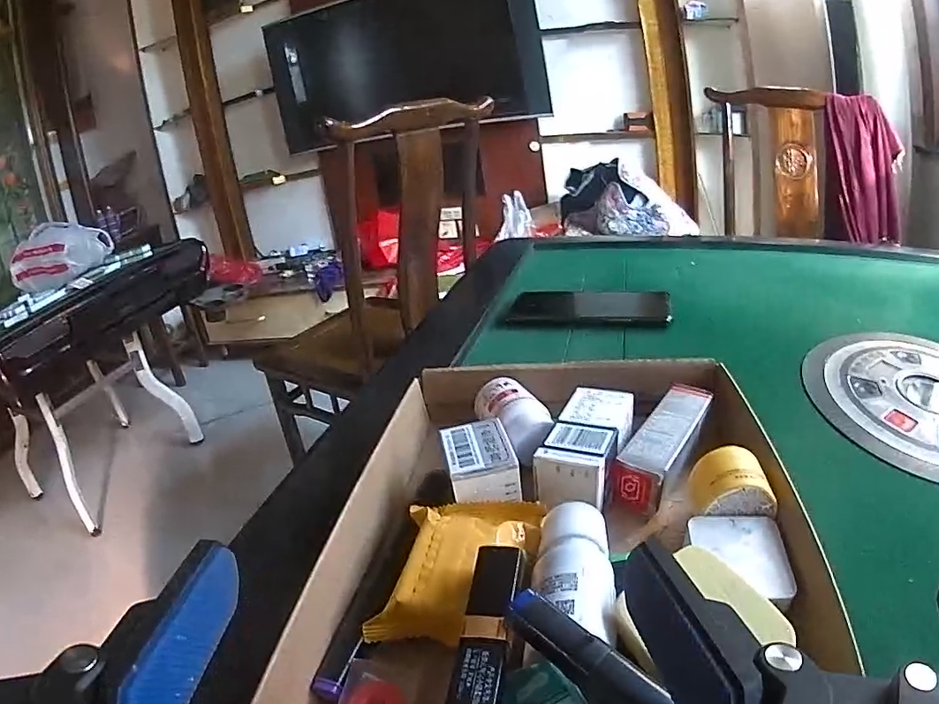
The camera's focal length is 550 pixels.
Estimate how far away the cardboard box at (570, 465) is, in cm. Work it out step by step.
Physical size ~ 3.6 cm
Edges: (533, 459), (609, 472)
Size in the image = sqrt((609 - 533)**2 + (472 - 459)**2) = 77 px
Distance = focal length * physical size / size in the image = 550 * 3.6 / 77 = 25.7 cm
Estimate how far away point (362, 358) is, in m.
1.01
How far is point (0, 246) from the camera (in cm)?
214.7
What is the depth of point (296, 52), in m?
2.06
